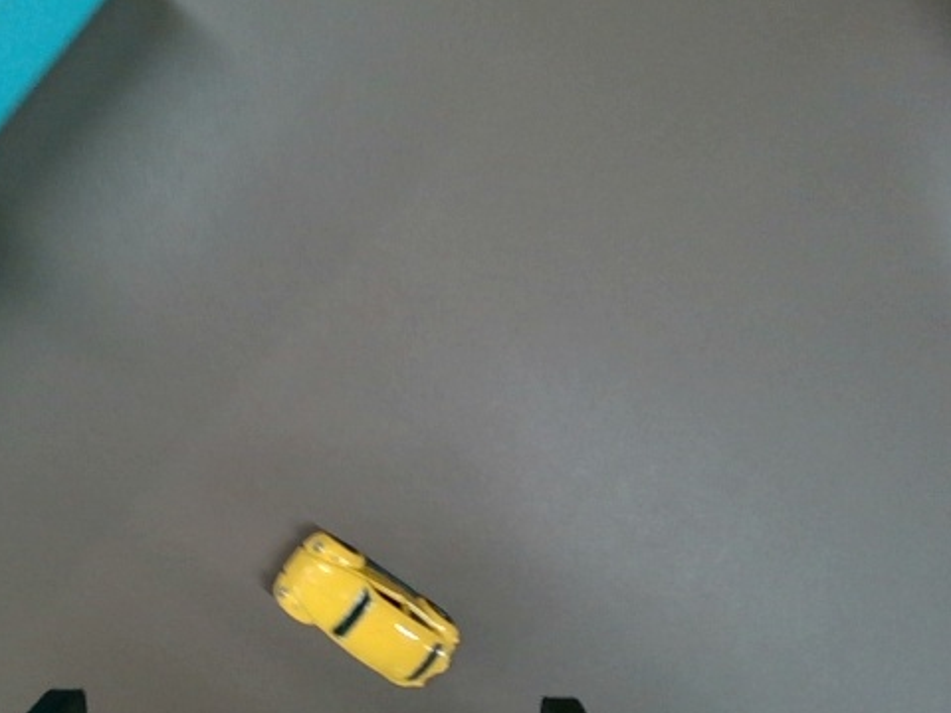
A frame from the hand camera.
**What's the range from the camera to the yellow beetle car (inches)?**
Approximately 15.8 in.

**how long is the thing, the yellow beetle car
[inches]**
4.2 in.

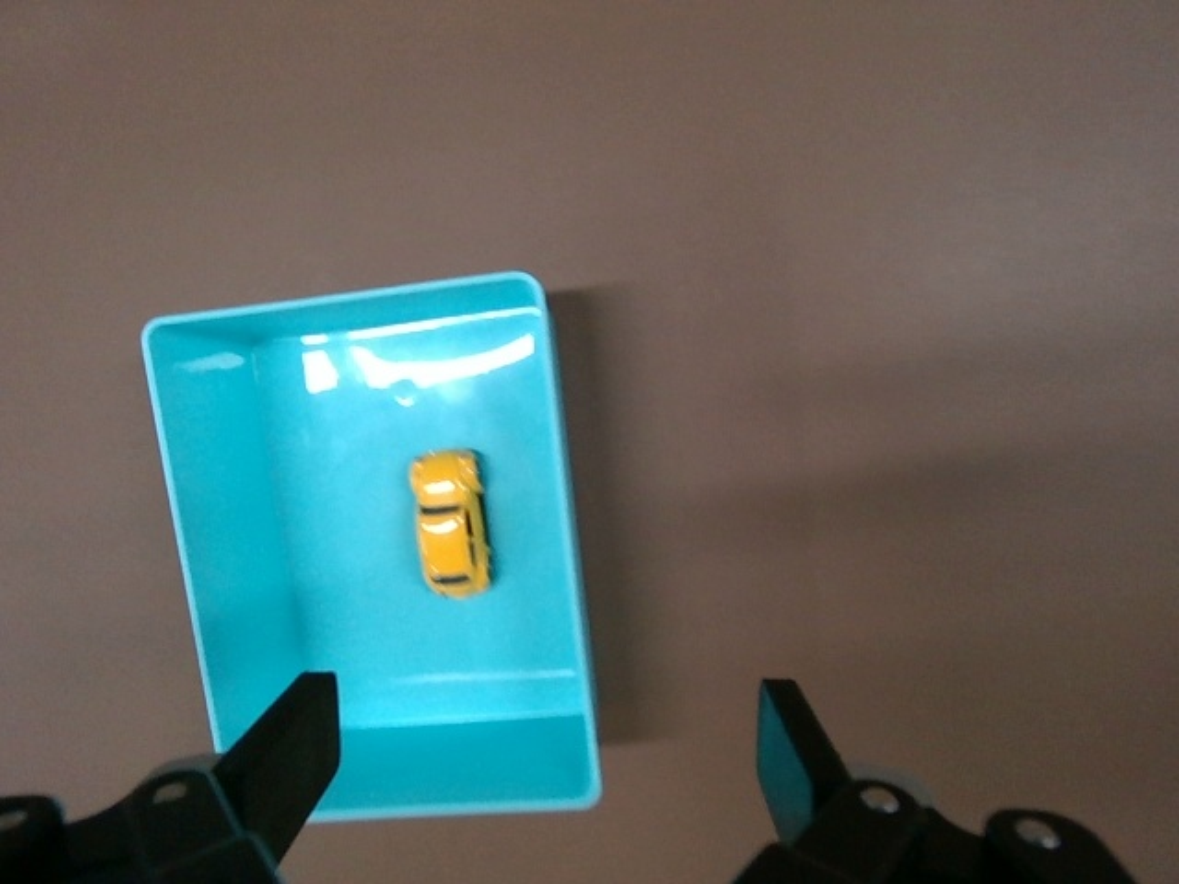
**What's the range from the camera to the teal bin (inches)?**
Approximately 20.4 in.

